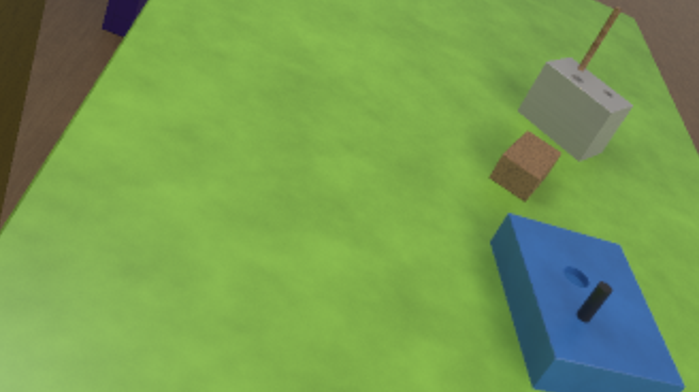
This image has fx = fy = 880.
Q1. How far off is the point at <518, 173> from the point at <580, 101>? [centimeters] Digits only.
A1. 13.1

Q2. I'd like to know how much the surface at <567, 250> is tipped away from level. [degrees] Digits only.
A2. 0

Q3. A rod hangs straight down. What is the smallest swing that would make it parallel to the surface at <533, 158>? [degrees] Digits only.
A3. 89

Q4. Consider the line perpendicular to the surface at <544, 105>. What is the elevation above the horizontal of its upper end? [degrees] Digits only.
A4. 0

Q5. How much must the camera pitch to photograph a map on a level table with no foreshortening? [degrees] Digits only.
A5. 56

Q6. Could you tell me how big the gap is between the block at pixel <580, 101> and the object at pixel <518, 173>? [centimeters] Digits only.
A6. 6.0

